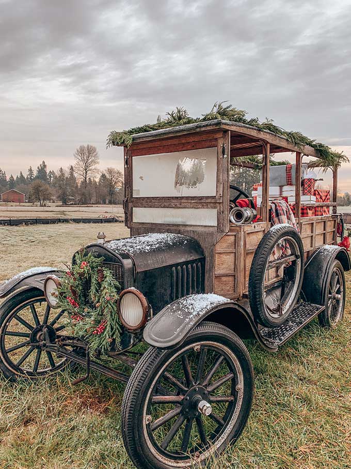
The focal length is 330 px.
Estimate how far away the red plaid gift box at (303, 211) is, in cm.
444.1
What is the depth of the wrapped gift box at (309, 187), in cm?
443.8
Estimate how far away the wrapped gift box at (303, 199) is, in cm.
439.5
